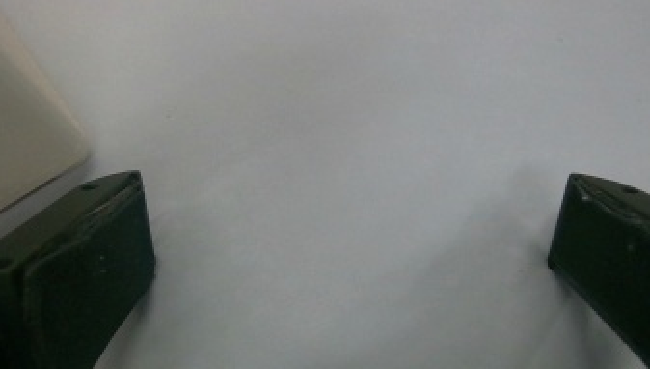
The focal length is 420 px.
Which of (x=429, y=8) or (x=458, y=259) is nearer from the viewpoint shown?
(x=458, y=259)

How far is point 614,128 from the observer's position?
115mm

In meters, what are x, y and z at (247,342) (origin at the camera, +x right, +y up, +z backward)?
(-0.017, -0.034, -0.089)

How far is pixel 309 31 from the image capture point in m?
0.127

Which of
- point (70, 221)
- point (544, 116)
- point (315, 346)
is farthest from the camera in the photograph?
point (544, 116)

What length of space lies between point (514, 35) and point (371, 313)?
0.312 feet

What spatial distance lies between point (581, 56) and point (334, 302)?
10.4 cm

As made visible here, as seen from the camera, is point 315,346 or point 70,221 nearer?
point 70,221

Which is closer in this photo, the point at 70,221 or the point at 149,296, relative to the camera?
the point at 70,221

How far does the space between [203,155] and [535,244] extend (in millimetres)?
85

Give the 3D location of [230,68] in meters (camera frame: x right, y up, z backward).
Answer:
(-0.027, 0.033, -0.120)

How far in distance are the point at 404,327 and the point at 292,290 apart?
0.085ft

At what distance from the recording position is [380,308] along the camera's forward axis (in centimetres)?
9.3

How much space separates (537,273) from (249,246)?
0.222 ft

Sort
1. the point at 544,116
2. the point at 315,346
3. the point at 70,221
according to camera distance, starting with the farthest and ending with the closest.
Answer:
the point at 544,116
the point at 315,346
the point at 70,221

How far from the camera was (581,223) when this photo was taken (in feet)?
0.258

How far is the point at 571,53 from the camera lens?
12.6cm

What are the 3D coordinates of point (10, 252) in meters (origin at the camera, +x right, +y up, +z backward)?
(-0.043, -0.009, -0.056)

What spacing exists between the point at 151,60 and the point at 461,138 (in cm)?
9.0

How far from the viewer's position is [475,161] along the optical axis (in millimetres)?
110

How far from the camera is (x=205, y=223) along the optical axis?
100 mm

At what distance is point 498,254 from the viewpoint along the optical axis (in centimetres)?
9.9

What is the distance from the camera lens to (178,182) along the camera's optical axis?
104mm
